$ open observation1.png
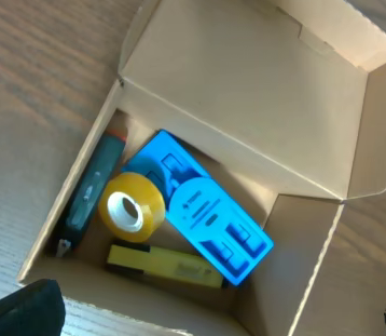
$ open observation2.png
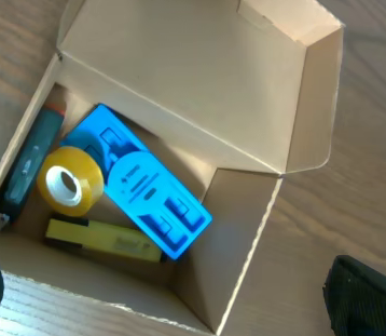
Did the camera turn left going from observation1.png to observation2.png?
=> No.
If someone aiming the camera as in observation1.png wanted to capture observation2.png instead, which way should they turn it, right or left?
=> Right.
